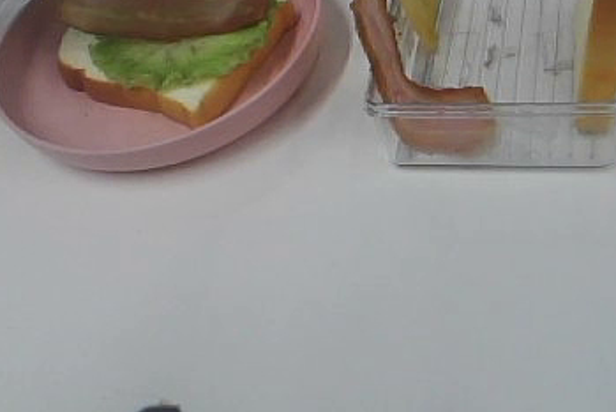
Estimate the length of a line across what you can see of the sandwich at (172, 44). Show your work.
Actual span ≈ 13.5 cm
Opposite edges: (60, 44), (277, 44)
Span in the image = 277 − 60 = 217 px
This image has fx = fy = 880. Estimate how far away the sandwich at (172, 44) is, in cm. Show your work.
Distance = focal length × actual span / span in the image = 880 × 13.5 / 217 = 54.7 cm
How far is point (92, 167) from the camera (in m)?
0.495
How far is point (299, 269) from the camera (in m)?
0.447
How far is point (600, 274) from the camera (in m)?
0.421
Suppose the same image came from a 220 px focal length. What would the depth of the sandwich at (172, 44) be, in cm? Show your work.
Distance = focal length × actual span / span in the image = 220 × 13.5 / 217 = 13.7 cm
